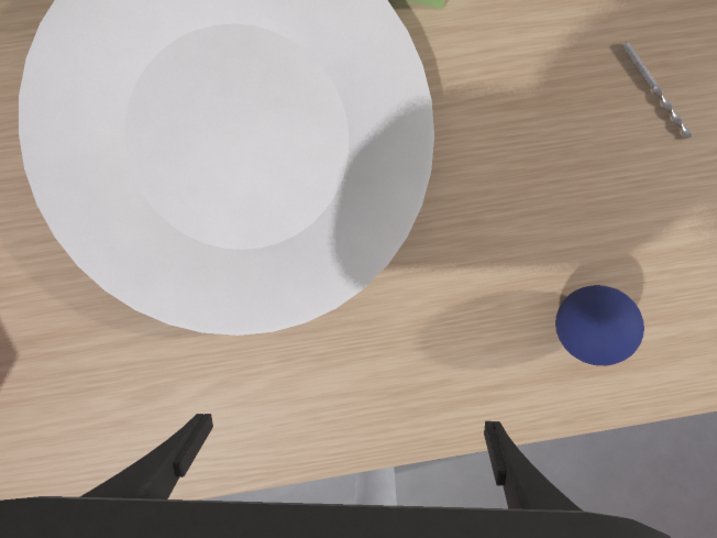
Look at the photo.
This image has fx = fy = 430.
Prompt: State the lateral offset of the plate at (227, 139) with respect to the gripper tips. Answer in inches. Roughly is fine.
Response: About 3 inches to the left, I think.

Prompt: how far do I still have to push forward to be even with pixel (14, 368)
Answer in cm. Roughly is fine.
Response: Around 8 centimetres forward.

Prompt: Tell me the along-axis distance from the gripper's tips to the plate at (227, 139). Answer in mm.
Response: Roughly 111 millimetres.

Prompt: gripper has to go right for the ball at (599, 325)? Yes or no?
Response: yes

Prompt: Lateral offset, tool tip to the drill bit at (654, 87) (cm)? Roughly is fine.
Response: Something like 15 centimetres to the right.

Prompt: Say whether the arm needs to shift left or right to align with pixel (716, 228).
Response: Pretty sure it's right.

